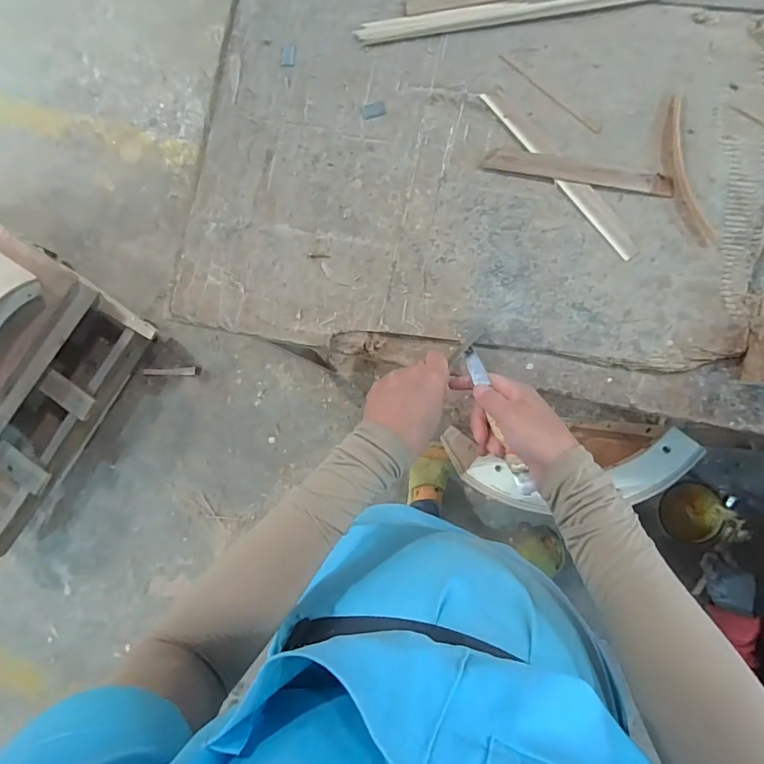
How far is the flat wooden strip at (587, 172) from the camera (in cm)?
45.5
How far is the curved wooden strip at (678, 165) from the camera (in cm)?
45.1
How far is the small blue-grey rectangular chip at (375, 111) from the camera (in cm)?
48.0
